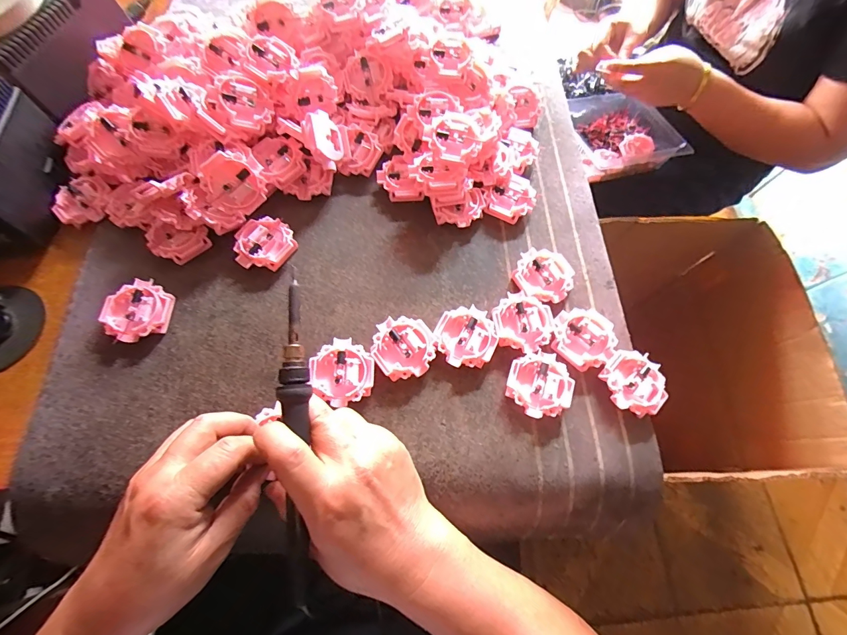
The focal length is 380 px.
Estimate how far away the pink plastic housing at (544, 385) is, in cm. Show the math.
Edge pixels: (506, 385), (575, 385)
True size ≈ 5.8 cm
Size in the image = 575 - 506 = 69 px
Depth = focal length · true size / size in the image = 380 · 5.8 / 69 = 31.9 cm
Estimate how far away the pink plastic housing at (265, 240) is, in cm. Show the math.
Edge pixels: (233, 245), (298, 245)
True size ≈ 6.1 cm
Size in the image = 298 - 233 = 65 px
Depth = focal length · true size / size in the image = 380 · 6.1 / 65 = 35.7 cm
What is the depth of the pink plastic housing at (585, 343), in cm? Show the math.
Edge pixels: (552, 342), (618, 342)
True size ≈ 5.8 cm
Size in the image = 618 - 552 = 66 px
Depth = focal length · true size / size in the image = 380 · 5.8 / 66 = 33.4 cm
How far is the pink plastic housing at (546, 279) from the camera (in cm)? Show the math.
Edge pixels: (517, 261), (572, 289)
True size ≈ 5.8 cm
Size in the image = √((572 - 517)² + (289 - 261)²) = 62 px
Depth = focal length · true size / size in the image = 380 · 5.8 / 62 = 35.5 cm
